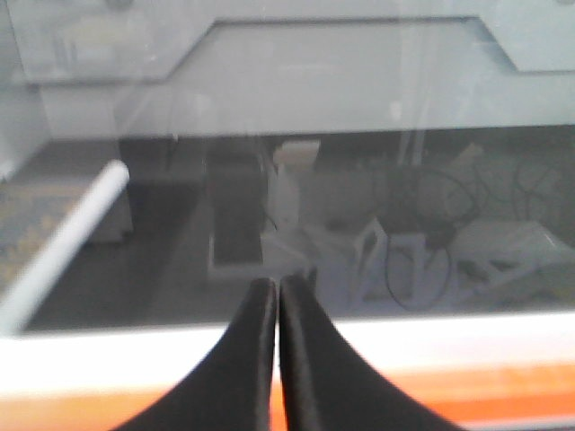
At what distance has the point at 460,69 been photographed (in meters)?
0.844

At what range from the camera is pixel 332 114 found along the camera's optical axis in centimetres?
88.9

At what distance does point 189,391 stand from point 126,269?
39.7 cm

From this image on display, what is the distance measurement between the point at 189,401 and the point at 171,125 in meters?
0.830

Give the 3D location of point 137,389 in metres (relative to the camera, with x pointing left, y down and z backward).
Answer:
(0.083, 0.115, -0.266)

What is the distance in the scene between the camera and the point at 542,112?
889mm

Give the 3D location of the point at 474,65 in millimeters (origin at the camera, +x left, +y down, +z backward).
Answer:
(-374, -247, -841)

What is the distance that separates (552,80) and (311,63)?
0.483m

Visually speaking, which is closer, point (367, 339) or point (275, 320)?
point (275, 320)

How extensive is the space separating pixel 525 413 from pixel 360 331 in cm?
12.1

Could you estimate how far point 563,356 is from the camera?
0.279 meters

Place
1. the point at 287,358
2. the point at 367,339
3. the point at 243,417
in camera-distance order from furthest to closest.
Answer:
the point at 367,339 → the point at 287,358 → the point at 243,417

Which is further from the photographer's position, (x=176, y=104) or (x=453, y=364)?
(x=176, y=104)

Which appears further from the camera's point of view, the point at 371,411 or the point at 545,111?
the point at 545,111

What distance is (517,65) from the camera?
2.786ft

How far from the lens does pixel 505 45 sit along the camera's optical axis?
83.2 cm

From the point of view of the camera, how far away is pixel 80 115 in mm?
837

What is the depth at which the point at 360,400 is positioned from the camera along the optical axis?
6.4 cm

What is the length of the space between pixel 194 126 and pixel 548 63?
69.8 centimetres

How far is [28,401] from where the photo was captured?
25.9 cm

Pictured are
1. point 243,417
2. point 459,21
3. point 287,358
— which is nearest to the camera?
point 243,417

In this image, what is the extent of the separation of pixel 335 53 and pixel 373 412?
833 millimetres

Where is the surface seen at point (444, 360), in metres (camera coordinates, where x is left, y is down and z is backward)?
(-0.107, 0.105, -0.283)
